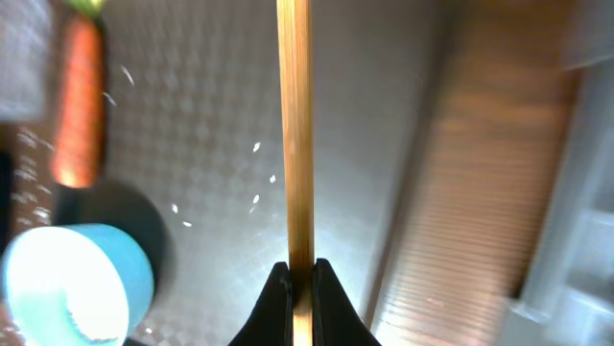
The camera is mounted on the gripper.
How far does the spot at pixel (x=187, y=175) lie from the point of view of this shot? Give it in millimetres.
256

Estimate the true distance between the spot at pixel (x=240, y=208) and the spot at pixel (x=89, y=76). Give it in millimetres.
162

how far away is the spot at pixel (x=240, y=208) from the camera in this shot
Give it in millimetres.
249

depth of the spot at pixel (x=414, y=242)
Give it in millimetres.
223

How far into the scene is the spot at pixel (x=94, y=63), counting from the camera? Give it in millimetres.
252

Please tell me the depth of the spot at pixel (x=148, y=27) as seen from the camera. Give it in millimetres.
249

